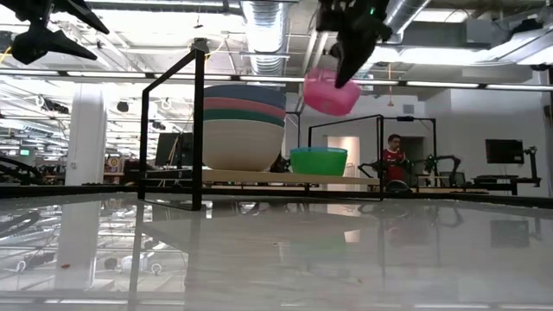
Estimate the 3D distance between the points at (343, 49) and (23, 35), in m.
0.519
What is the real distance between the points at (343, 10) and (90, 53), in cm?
43.3
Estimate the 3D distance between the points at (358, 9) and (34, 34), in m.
0.523
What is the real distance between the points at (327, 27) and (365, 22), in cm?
10.3
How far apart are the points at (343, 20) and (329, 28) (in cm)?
3.4
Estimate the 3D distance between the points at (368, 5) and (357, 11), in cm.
2.2
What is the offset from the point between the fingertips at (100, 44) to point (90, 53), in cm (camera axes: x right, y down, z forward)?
-2.1, 1.4, 0.6
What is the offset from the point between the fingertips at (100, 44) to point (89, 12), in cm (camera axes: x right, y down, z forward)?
0.2, -3.8, -3.1
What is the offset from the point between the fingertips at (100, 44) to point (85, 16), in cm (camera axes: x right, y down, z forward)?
0.4, -2.6, -4.2
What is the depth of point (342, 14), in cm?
46.3
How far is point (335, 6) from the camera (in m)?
0.461
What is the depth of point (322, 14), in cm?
47.9
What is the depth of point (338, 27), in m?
0.505
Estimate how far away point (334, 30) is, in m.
0.523
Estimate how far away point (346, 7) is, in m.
0.474
